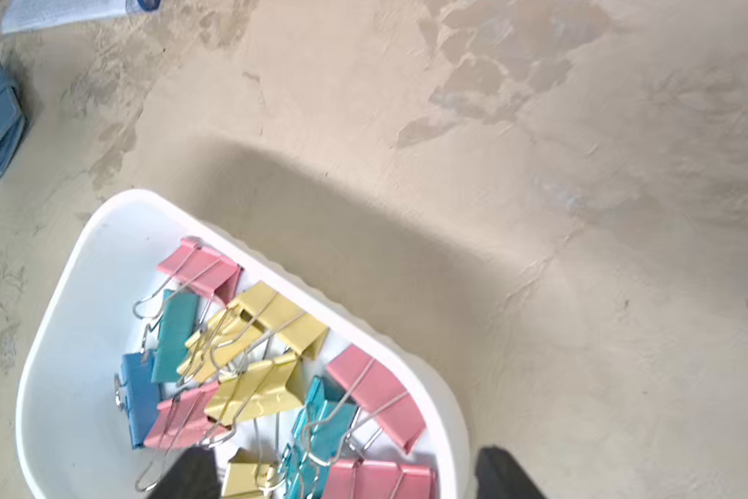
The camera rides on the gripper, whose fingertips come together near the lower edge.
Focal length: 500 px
the white storage box at (80, 461) left/right from fingers	15 cm left
fingertips → the teal clip at (178, 319)	24 cm
distance, fingertips to the pink clip at (360, 375)	15 cm
